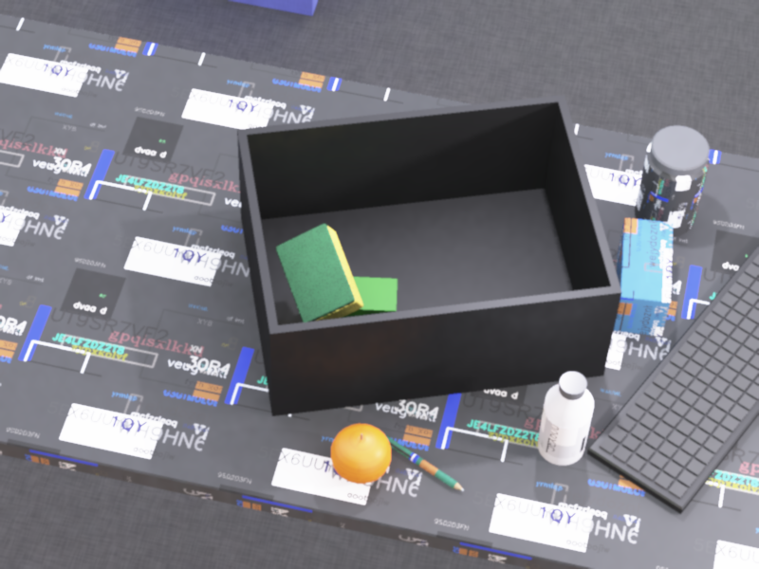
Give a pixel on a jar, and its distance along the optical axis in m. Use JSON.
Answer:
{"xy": [673, 177], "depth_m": 2.416}

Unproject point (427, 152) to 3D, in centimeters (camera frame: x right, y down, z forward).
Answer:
(5.9, -16.3, 245.2)

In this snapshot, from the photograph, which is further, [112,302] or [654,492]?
[112,302]

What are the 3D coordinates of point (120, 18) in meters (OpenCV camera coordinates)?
(-0.512, -0.527, 3.947)

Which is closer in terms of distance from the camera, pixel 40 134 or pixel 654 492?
pixel 654 492

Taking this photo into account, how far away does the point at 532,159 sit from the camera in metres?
2.499

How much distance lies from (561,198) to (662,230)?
13.2cm

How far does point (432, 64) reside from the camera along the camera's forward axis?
3.900 m

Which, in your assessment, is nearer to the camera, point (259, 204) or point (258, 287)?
point (258, 287)

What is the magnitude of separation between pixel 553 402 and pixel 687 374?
0.218 m

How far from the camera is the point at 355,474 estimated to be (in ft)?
7.376

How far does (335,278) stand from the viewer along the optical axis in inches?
91.04

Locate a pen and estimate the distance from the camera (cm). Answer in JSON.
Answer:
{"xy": [423, 464], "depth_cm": 229.6}

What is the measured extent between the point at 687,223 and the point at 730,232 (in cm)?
6.5

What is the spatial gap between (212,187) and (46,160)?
0.715 ft

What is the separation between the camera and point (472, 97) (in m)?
3.852

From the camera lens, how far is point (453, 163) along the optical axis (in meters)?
2.479

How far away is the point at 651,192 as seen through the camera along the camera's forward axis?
8.055 ft

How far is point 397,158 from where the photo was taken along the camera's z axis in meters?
2.453
